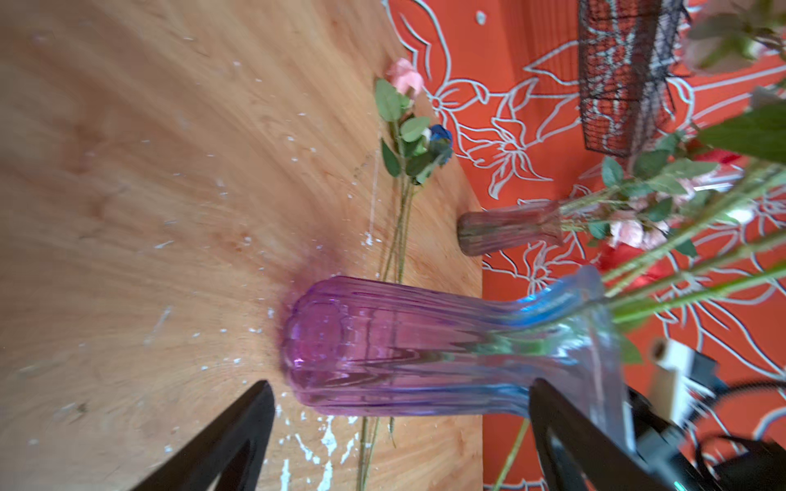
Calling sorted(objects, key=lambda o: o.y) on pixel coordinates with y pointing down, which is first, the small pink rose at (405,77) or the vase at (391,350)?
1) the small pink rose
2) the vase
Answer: 1) the small pink rose
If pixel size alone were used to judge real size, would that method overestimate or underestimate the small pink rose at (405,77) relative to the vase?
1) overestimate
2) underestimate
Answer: 2) underestimate
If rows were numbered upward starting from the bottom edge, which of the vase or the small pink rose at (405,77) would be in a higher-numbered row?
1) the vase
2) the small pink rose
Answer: 2) the small pink rose
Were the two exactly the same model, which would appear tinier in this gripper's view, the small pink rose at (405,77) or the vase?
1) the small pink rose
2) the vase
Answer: 1) the small pink rose
